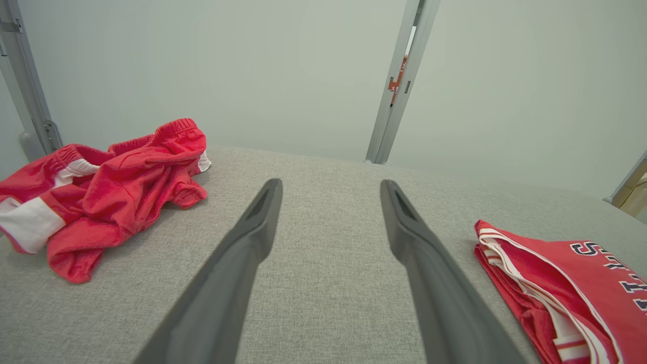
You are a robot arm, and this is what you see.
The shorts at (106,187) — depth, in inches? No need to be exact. About 9 inches.
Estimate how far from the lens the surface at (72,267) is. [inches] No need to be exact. About 8 inches.
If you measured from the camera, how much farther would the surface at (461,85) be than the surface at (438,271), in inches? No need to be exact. About 25 inches.
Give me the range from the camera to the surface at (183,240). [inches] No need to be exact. About 10 inches.
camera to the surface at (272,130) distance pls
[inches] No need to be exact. About 29 inches.
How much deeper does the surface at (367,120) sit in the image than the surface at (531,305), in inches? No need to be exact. About 21 inches.
